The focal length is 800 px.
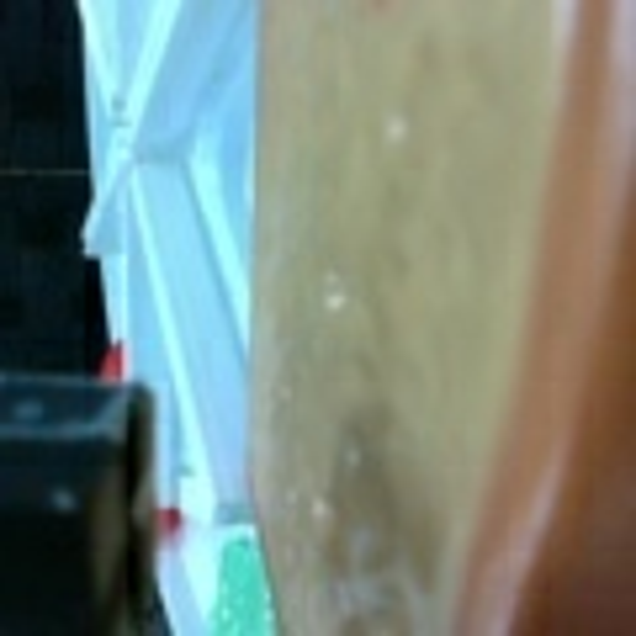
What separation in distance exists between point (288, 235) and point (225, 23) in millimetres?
57

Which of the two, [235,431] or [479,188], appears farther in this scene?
[235,431]

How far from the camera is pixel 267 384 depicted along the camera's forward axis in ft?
0.27

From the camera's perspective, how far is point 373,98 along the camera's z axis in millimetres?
51

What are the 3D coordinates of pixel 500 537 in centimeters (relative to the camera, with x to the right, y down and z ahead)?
(0.7, 0.9, 3.6)

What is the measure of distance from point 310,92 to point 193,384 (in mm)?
74

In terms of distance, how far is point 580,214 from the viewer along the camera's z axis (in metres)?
0.03

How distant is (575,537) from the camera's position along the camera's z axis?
0.03m

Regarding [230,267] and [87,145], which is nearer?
[230,267]

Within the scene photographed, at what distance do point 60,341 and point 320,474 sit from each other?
694 mm

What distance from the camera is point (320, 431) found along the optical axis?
0.07 m

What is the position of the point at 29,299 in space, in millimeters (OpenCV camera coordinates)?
(-268, -37, 689)

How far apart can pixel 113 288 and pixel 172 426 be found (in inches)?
4.16

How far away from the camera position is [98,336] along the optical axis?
72.4 cm

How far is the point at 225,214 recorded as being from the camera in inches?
6.10

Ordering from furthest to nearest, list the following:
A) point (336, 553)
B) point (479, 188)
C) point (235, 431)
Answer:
point (235, 431) → point (336, 553) → point (479, 188)

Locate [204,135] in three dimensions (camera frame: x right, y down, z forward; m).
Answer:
(-0.027, -0.040, 0.154)

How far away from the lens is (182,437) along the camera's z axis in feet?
0.65

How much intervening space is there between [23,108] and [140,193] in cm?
51.4

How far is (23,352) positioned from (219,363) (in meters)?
0.63

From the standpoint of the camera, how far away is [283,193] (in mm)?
79

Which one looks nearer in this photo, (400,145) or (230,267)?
(400,145)

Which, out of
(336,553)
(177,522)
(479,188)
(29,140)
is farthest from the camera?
(29,140)
